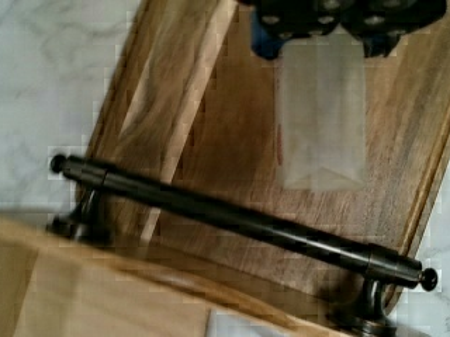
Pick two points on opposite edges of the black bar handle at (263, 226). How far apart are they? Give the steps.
Actual size ≈ 30.5 cm
Edges: (52, 158), (436, 282)
Size in the image = √((436 − 52)² + (282 − 158)²) = 404 px
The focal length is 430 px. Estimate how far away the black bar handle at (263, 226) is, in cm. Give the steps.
Depth = focal length × actual size ÷ size in the image = 430 × 30.5 ÷ 404 = 32.5 cm
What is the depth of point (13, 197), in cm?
44.4
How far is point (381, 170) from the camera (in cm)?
38.2
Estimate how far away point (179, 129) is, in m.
0.413
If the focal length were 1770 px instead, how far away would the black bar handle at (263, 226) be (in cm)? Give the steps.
Depth = focal length × actual size ÷ size in the image = 1770 × 30.5 ÷ 404 = 133.6 cm
